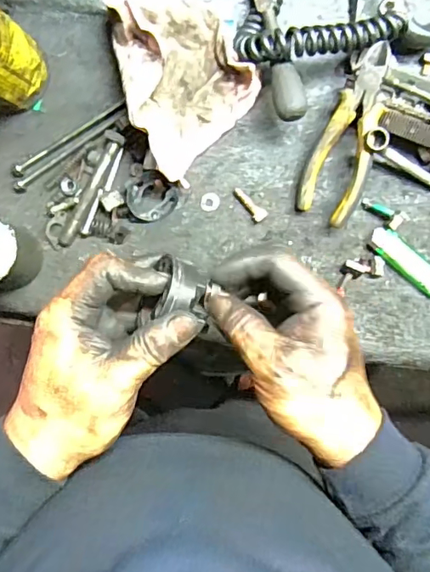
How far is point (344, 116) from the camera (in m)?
0.445
